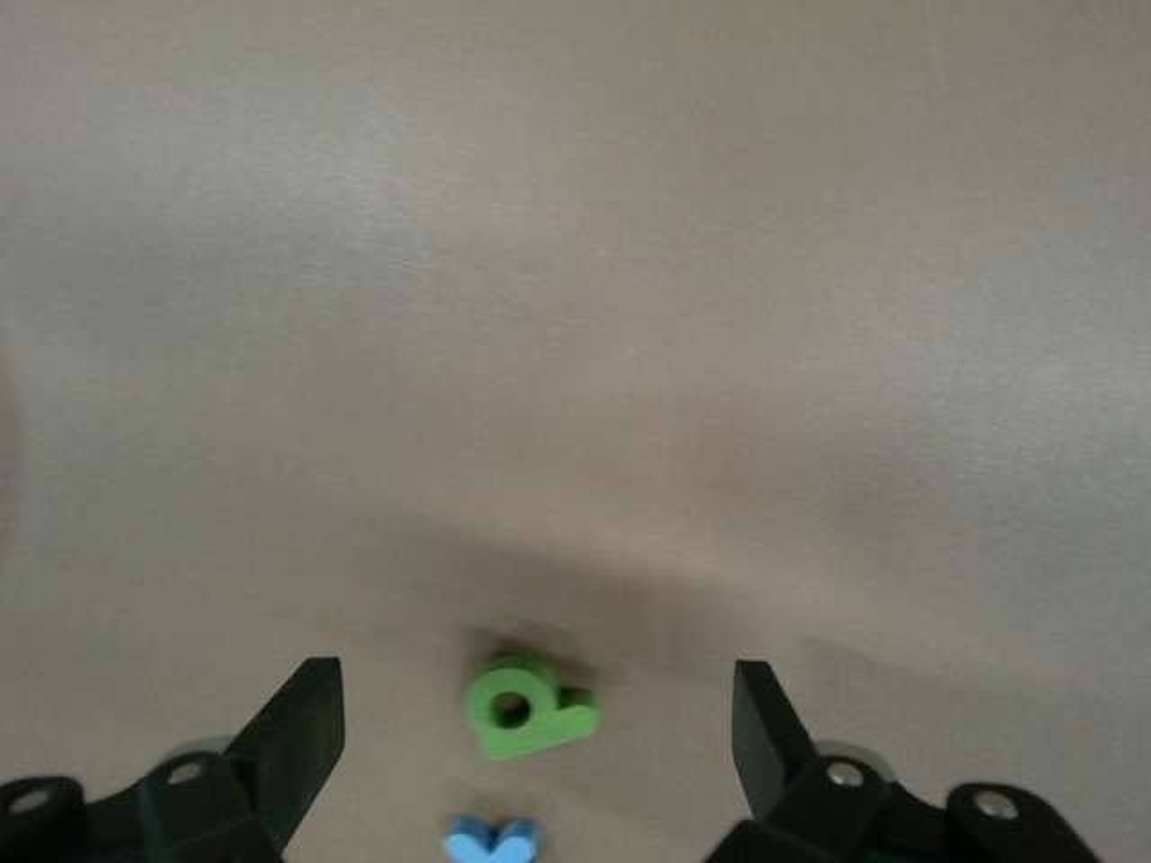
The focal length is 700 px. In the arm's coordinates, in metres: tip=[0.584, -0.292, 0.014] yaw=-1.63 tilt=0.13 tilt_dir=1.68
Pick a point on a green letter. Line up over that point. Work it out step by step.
Green letter: at (522, 705)
Spot straight below the gripper: (548, 673)
Gap right in the image ≈ -0.008 m
Gap up in the image ≈ -0.012 m
Image right, in the arm's axes = (cos(yaw), sin(yaw)) = (cos(-1.63), sin(-1.63)) = (-0.059, -0.998)
Image up, in the arm's axes = (-sin(yaw), cos(yaw)) = (0.998, -0.059)
Move = gap right × image right + gap up × image up = -0.008 × (-0.059, -0.998) + (-0.012) × (0.998, -0.059) = (-0.012, 0.009) m
New position = tip + move = (0.584, -0.292) + (-0.012, 0.009) = (0.572, -0.283) m
Length of the move = √((-0.012)² + 0.009²) = 0.015 m
Lined up to begin with (within 0.02 m)? 0.015 < 0.02, so yes
